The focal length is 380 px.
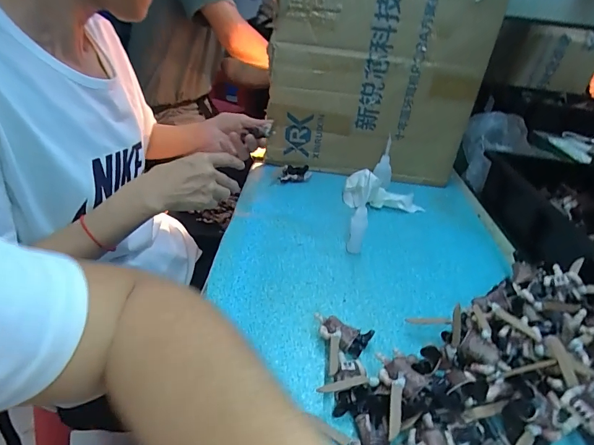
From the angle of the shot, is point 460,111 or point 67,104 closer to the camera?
point 67,104

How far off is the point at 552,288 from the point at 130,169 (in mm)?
546

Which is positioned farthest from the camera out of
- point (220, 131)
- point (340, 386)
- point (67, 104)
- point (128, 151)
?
point (220, 131)

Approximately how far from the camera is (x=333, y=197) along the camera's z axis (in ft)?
2.191

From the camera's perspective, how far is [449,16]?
1.882ft

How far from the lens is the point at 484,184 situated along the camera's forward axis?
2.427ft

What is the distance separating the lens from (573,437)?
0.320 meters

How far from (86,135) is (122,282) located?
0.888 ft

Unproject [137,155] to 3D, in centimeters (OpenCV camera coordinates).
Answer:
(-22.6, -9.5, 53.4)

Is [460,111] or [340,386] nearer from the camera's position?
[340,386]

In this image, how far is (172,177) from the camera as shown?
17.83 inches

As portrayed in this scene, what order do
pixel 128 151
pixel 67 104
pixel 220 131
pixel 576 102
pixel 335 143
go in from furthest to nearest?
pixel 576 102 → pixel 335 143 → pixel 220 131 → pixel 128 151 → pixel 67 104

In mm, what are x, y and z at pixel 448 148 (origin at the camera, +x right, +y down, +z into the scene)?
(270, -133, 672)

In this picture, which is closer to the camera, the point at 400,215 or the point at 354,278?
the point at 354,278

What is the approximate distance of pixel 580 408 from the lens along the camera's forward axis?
0.302 meters

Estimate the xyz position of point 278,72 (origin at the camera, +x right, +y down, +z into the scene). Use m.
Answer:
(-0.032, -0.257, 0.647)

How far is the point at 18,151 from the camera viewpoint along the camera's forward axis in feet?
1.289

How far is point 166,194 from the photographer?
17.76 inches

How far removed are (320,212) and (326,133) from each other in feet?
0.567

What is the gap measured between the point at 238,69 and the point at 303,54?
1.961 feet

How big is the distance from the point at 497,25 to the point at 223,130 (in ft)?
1.497

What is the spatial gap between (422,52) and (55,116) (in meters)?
0.527

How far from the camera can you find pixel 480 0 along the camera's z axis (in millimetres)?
561
